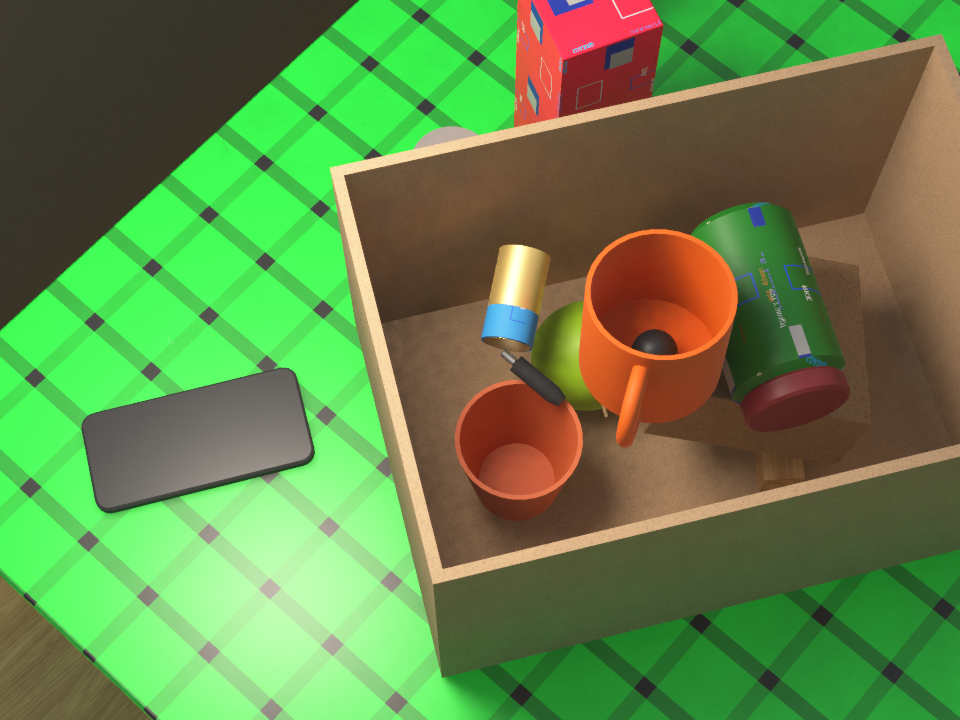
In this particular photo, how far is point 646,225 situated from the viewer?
3.920 feet

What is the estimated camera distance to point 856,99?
110.4cm

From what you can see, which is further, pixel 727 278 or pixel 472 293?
pixel 472 293

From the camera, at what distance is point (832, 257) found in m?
1.252

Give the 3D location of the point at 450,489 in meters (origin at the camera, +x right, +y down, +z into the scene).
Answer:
(-0.020, 0.087, 1.184)

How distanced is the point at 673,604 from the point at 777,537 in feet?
0.371

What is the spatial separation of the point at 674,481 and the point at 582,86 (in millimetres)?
272

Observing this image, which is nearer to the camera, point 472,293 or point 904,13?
point 472,293

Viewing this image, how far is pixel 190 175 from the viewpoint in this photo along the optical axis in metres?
1.282

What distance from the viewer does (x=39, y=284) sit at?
71.45 inches

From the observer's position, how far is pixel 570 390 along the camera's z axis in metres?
1.154

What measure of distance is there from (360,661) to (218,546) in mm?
124

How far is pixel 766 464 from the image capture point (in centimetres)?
116.4

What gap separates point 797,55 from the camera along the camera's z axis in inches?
52.03

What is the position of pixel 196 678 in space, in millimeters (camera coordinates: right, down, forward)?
(-183, 206, 1137)

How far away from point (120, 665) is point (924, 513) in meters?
0.518

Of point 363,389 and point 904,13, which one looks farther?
point 904,13
